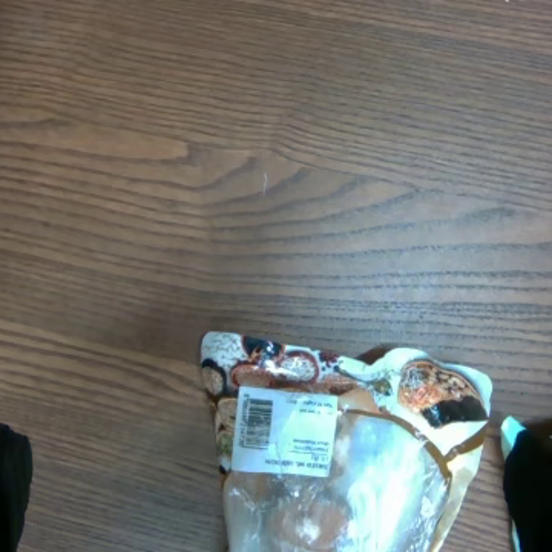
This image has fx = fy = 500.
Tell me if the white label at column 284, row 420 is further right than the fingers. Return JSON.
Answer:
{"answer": true}
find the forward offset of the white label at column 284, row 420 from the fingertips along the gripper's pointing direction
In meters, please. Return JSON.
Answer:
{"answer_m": 0.114}
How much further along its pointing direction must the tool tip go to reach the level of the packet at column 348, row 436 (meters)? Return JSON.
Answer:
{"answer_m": 0.119}
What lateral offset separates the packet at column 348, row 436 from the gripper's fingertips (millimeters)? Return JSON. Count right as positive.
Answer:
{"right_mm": 44}
